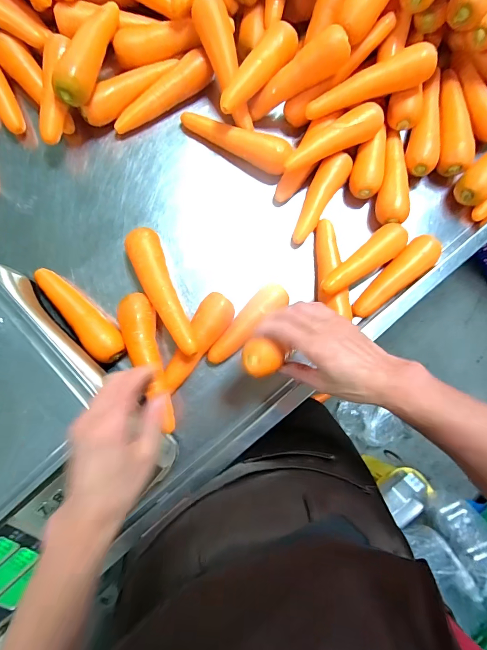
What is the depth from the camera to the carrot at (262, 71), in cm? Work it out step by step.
Edges: (292, 26), (226, 113)
Real size parallel to the image plane ≈ 15.4 cm
Apparent size = √((292 − 226)² + (113 − 26)²) = 109 px
Focal length ≈ 350 px
Depth = focal length × real size / apparent size = 350 × 15.4 / 109 = 49.4 cm
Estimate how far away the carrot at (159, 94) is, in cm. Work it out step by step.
Edges: (117, 134), (205, 55)
Real size parallel to the image plane ≈ 17.7 cm
Apparent size = √((205 − 117)² + (134 − 55)²) = 118 px
Depth = focal length × real size / apparent size = 350 × 17.7 / 118 = 52.5 cm
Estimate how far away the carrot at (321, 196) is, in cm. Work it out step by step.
Edges: (350, 156), (291, 245)
Real size parallel to the image plane ≈ 15.6 cm
Apparent size = √((350 − 291)² + (245 − 156)²) = 107 px
Depth = focal length × real size / apparent size = 350 × 15.6 / 107 = 51.0 cm
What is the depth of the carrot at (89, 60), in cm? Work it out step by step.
Edges: (109, 2), (69, 106)
Real size parallel to the image plane ≈ 15.3 cm
Apparent size = √((109 − 69)² + (106 − 2)²) = 111 px
Depth = focal length × real size / apparent size = 350 × 15.3 / 111 = 48.2 cm
